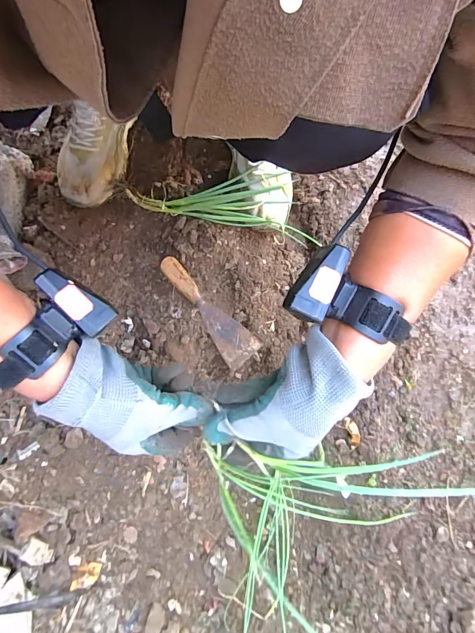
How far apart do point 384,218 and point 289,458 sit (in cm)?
22.6

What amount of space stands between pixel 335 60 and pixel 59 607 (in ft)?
2.139

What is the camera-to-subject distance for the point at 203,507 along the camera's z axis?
0.539 meters

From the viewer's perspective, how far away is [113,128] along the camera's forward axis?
52.7 centimetres

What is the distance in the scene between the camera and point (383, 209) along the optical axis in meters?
0.298

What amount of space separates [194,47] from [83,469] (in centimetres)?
53.3

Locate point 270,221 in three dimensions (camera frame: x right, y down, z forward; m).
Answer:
(0.052, -0.151, 0.550)

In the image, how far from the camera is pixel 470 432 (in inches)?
22.64

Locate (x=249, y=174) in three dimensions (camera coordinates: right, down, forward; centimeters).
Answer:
(1.9, -22.3, 53.7)

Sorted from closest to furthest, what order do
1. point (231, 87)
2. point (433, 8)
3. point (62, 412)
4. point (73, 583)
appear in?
1. point (433, 8)
2. point (231, 87)
3. point (62, 412)
4. point (73, 583)

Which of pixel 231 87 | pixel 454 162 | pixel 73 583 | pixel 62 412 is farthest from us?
pixel 73 583

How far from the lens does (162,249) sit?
1.848 feet

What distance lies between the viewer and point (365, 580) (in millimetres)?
542

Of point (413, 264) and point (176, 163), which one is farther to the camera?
point (176, 163)

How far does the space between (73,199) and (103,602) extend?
0.553 m

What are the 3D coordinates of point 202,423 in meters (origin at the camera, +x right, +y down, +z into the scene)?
(-0.034, 0.101, 0.365)

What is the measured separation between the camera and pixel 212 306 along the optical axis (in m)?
0.548

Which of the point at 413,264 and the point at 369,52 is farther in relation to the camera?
the point at 413,264

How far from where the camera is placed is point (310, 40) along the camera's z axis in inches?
4.88

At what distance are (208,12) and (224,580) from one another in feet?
2.039

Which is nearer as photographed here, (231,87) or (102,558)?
(231,87)

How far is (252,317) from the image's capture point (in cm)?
54.7

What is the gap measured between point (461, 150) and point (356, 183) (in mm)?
373
